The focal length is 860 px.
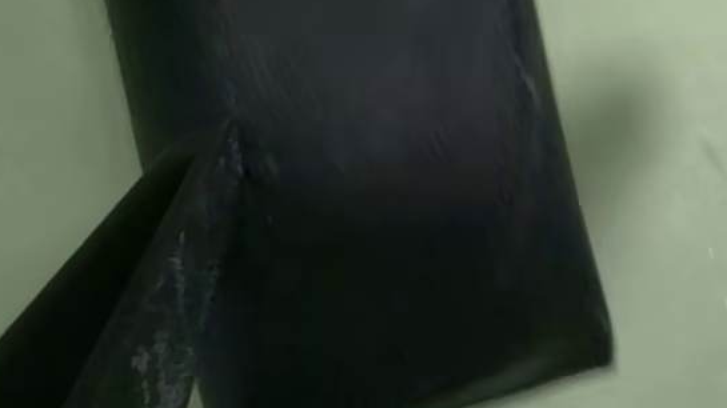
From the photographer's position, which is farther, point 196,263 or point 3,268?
point 3,268

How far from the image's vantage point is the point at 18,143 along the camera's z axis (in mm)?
171

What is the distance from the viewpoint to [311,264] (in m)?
0.13

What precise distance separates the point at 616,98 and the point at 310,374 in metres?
0.08

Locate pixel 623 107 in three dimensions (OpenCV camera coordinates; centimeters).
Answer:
(5.2, -1.9, 16.6)

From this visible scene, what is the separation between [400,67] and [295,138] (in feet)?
0.06

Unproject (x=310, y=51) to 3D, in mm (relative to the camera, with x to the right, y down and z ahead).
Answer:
(-7, -22, 126)

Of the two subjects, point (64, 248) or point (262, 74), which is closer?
point (262, 74)

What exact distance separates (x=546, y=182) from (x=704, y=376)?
6.8 centimetres

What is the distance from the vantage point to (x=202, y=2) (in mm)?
125

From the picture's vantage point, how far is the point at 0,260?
0.568 feet

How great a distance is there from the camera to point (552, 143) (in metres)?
0.13

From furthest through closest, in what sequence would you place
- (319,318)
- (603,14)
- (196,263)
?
1. (603,14)
2. (319,318)
3. (196,263)

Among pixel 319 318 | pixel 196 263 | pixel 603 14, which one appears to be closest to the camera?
pixel 196 263

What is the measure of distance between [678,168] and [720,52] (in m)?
0.03

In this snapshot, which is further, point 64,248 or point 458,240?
point 64,248

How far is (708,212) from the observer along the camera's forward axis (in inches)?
6.58

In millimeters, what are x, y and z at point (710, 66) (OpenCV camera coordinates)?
(70, -28, 165)

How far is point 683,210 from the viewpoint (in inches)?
6.58

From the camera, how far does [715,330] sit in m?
0.17

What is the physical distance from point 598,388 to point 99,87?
4.46 inches

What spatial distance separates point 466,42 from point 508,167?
2.0cm

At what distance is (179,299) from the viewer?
101 millimetres
